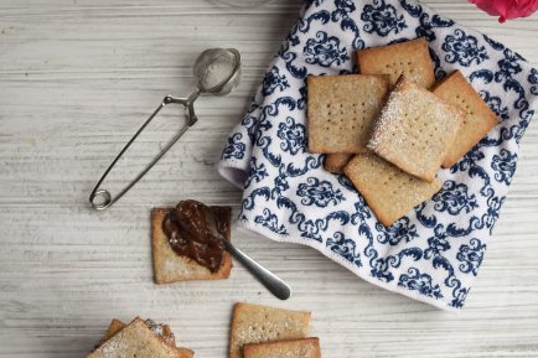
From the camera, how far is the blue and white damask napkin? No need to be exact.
It's 89 centimeters away.

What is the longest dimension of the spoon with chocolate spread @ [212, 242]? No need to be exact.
I'd guess 12 centimeters.

